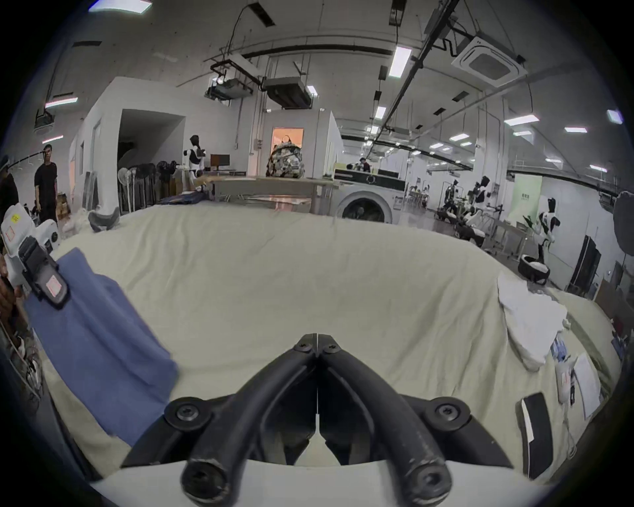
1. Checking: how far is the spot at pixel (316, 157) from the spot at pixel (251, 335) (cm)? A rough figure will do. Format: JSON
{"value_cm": 651}
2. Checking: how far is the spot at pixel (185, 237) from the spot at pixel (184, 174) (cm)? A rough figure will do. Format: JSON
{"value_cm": 506}
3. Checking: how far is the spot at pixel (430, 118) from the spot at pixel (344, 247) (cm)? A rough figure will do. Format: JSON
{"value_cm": 962}
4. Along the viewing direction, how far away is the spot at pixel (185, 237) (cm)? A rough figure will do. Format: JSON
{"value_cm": 50}
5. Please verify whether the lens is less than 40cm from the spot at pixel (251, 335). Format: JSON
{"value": true}
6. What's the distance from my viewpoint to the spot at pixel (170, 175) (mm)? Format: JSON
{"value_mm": 3420}
